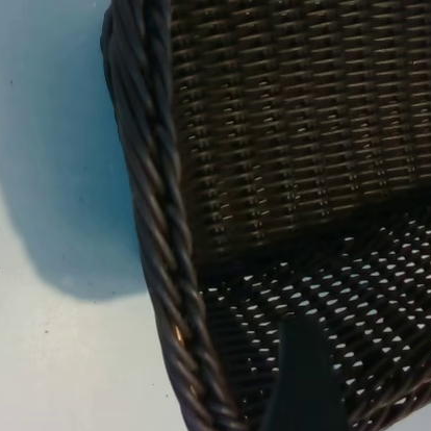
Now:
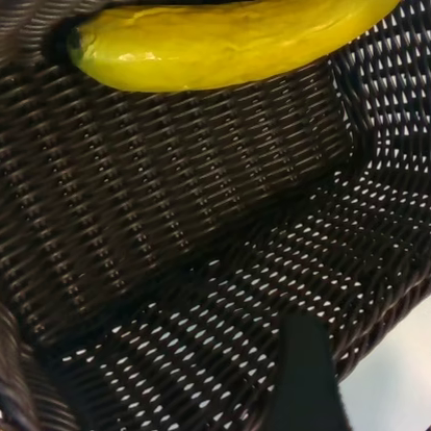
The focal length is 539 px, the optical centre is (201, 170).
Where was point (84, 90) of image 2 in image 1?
[274, 37]
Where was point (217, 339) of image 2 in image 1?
[348, 311]
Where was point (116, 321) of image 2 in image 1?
[248, 270]
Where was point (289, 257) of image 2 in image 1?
[428, 252]
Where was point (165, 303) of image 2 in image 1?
[297, 265]
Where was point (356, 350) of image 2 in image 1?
out of view
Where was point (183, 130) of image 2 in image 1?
[351, 101]
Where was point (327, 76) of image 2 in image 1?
out of view
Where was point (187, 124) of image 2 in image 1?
[356, 96]
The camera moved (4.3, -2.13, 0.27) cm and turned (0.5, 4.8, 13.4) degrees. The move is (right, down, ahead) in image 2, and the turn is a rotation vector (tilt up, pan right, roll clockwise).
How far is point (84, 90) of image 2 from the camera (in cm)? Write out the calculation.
In image 1: (274, 37)
Lens distortion: small
With the camera's turn undone = (274, 37) rotated by (-0.5, -4.8, -13.4) degrees = (197, 35)
Disparity in x = 197 - 84 = 113 px
Pixels from centre = 197 - 201 = -4 px
Depth = (focal length * move right - pixels from centre * move ahead) / disparity = (539 * 4.3 - (-4) * 0.27) / 113 = (2317.7 - (-1.08)) / 113 = 2318.78 / 113 = 20.5 cm
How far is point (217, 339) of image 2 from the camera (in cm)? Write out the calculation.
In image 1: (348, 311)
Lens distortion: small
With the camera's turn undone = (348, 311) rotated by (-0.5, -4.8, -13.4) degrees = (330, 281)
Disparity in x = 330 - 217 = 113 px
Pixels from centre = 330 - 201 = 129 px
Depth = (focal length * move right - pixels from centre * move ahead) / disparity = (539 * 4.3 - 129 * 0.27) / 113 = (2317.7 - 34.83) / 113 = 2282.87 / 113 = 20.2 cm
